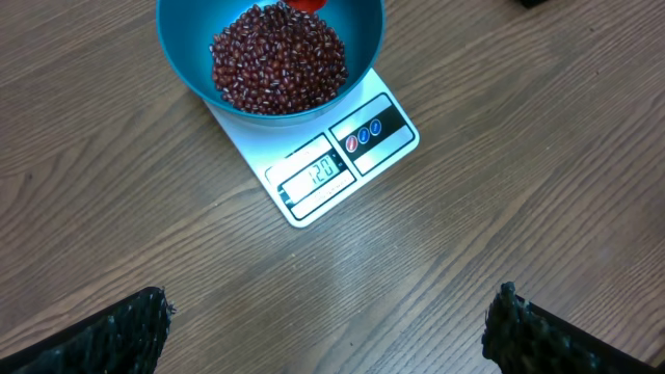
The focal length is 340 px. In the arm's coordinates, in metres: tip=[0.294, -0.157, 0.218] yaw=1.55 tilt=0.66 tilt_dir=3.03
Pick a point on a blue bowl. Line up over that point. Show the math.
Blue bowl: at (192, 20)
Where the gripper would land: (315, 272)
Offset right in the image ≈ -0.107 m
Offset up in the image ≈ 0.205 m
Image right, in the arm's axes = (cos(yaw), sin(yaw)) = (cos(1.55), sin(1.55)) = (0.021, 1.000)
Image up, in the arm's axes = (-sin(yaw), cos(yaw)) = (-1.000, 0.021)
Move = offset right * image right + offset up * image up = -0.107 * (0.021, 1.000) + 0.205 * (-1.000, 0.021) = (-0.207, -0.103) m
New position = tip + move = (0.294, -0.157) + (-0.207, -0.103) = (0.087, -0.260) m
Distance to move = sqrt((-0.207)^2 + (-0.103)^2) = 0.231 m
Lined up before moving (within 0.02 m)? 0.231 >= 0.02, so no
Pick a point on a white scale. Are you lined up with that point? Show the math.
White scale: at (315, 159)
Where the gripper would land: (315, 272)
Offset right in the image ≈ -0.002 m
Offset up in the image ≈ 0.103 m
Image right, in the arm's axes = (cos(yaw), sin(yaw)) = (cos(1.55), sin(1.55)) = (0.021, 1.000)
Image up, in the arm's axes = (-sin(yaw), cos(yaw)) = (-1.000, 0.021)
Move = offset right * image right + offset up * image up = -0.002 * (0.021, 1.000) + 0.103 * (-1.000, 0.021) = (-0.103, 0.000) m
New position = tip + move = (0.294, -0.157) + (-0.103, 0.000) = (0.191, -0.157) m
Distance to move = sqrt((-0.103)^2 + 0.000^2) = 0.103 m
Lined up (within 0.02 m)? 0.103 >= 0.02, so no
